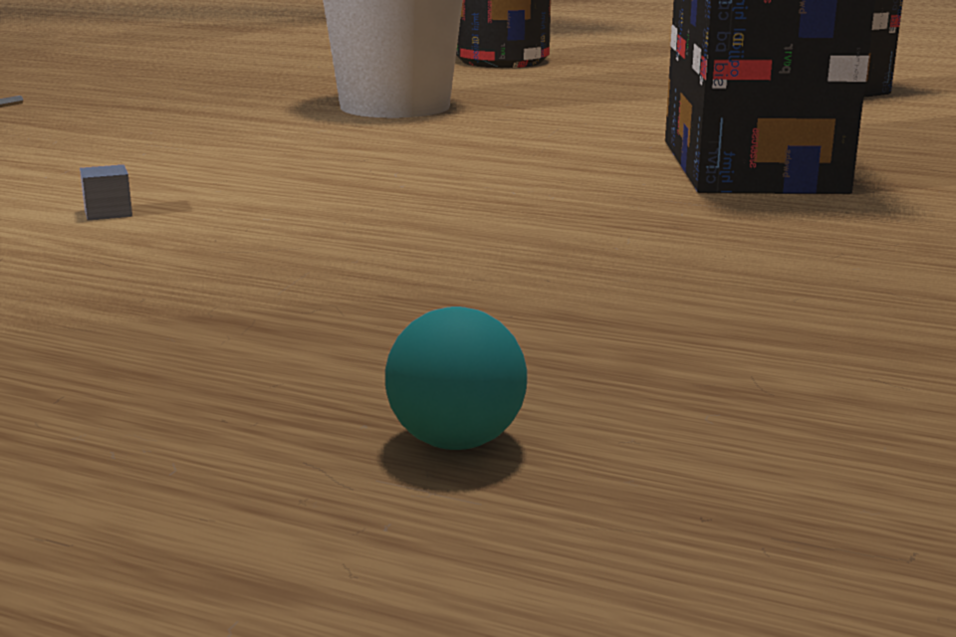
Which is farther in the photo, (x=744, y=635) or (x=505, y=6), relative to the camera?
(x=505, y=6)

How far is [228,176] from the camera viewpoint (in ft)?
1.685

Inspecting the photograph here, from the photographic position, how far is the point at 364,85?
630 mm

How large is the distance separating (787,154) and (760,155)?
0.011m

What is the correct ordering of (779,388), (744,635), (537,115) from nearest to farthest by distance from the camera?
(744,635) < (779,388) < (537,115)

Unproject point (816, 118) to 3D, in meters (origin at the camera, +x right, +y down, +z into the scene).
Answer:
(0.136, -0.081, 0.479)

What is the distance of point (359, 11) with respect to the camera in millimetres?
612

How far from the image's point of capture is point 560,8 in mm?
1131

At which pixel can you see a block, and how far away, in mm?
(106, 192), 448 mm

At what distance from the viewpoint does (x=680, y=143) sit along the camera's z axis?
533mm

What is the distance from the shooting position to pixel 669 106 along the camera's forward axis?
1.858 ft

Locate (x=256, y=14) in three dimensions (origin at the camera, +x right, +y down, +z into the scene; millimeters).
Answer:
(-200, -275, 1073)

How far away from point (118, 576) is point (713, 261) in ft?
0.803

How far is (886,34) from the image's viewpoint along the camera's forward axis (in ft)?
2.269

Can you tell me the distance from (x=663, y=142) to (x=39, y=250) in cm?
30.2

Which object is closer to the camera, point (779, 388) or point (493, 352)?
point (493, 352)

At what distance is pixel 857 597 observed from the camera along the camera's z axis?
219 mm

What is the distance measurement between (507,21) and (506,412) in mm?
558
